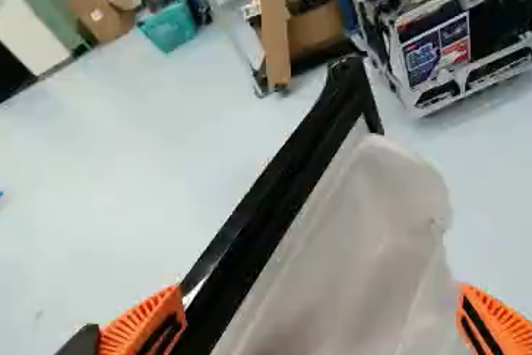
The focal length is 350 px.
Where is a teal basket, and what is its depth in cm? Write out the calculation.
Pixel: (171, 27)
Endpoints: (150, 37), (191, 16)
Apparent span = √((191 − 150)² + (37 − 16)²) = 46 px
Physical span ≈ 48.6 cm
Distance from the camera = focal length × physical span ÷ apparent span = 350 × 48.6 ÷ 46 = 369.8 cm
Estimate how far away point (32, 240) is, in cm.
214.3
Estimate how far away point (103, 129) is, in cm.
297.3
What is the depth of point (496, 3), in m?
1.18
